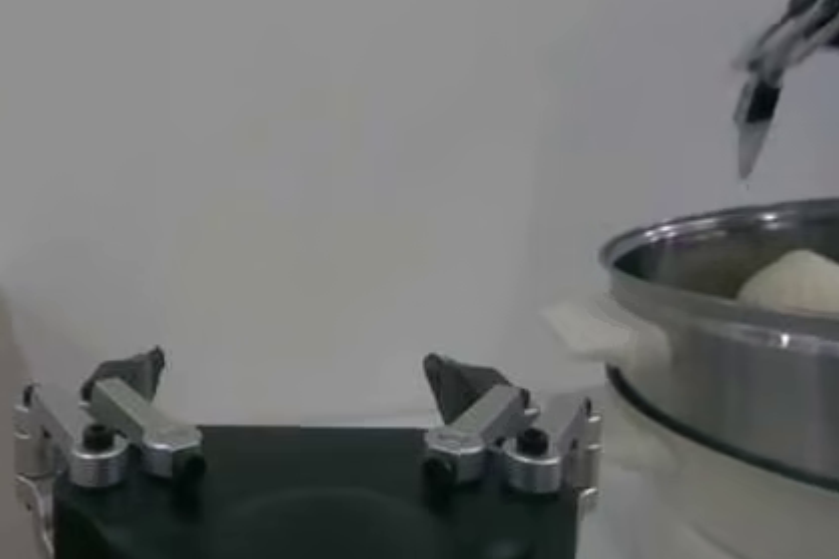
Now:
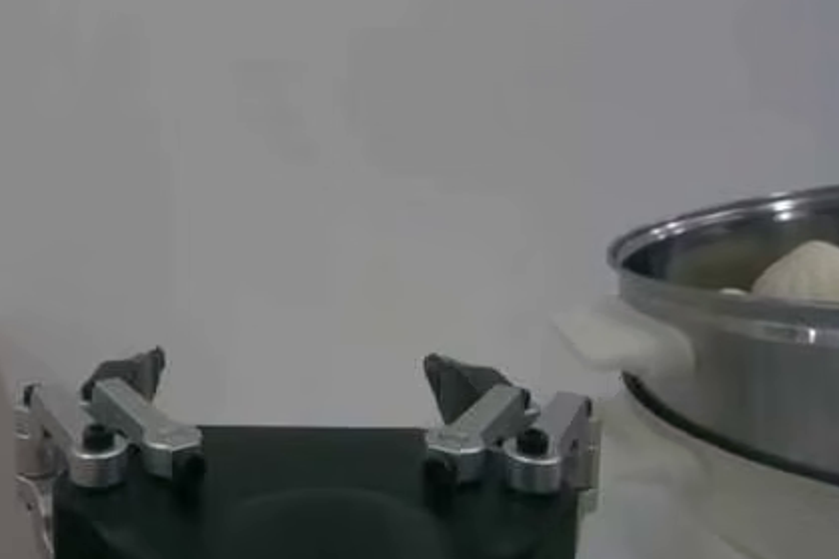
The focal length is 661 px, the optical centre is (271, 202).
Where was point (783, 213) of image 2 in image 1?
[772, 222]
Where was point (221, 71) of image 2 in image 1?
[240, 53]
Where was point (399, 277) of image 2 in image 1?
[402, 263]
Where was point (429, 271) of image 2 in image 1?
[432, 259]
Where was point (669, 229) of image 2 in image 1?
[662, 232]
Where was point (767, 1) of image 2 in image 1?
[784, 11]
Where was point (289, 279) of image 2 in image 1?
[295, 259]
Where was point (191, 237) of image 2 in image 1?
[202, 213]
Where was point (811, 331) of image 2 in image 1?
[784, 336]
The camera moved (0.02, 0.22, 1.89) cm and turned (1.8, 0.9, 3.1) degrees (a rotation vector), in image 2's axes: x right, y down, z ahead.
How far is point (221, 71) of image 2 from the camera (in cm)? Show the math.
Match in image 1: (240, 53)
Lens distortion: small
With the camera's turn undone = (240, 53) rotated by (-1.8, -0.9, -3.1) degrees = (222, 77)
Parallax in y = 77 − 71 = 6 px, too small to triangulate
Depth by eye ≈ 69.2 cm
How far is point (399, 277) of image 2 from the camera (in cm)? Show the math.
Match in image 1: (402, 263)
Lens distortion: small
With the camera's turn undone = (402, 263) rotated by (-1.8, -0.9, -3.1) degrees = (395, 277)
Parallax in x = 395 − 399 = -4 px, too small to triangulate
Depth by eye ≈ 69.3 cm
